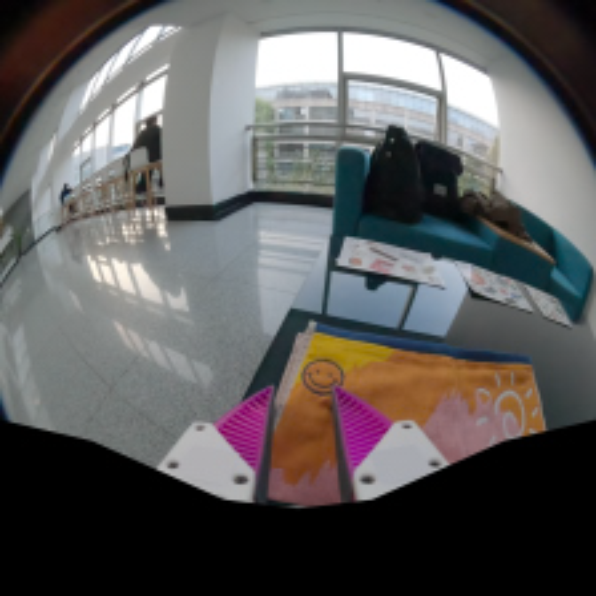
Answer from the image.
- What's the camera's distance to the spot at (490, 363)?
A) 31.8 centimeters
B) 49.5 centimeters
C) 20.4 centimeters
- C) 20.4 centimeters
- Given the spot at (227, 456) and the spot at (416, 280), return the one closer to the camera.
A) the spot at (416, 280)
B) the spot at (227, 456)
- B) the spot at (227, 456)
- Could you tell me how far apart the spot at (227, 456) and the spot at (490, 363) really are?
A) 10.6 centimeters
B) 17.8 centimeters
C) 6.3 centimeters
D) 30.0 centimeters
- D) 30.0 centimeters
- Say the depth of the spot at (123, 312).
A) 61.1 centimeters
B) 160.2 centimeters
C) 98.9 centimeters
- C) 98.9 centimeters
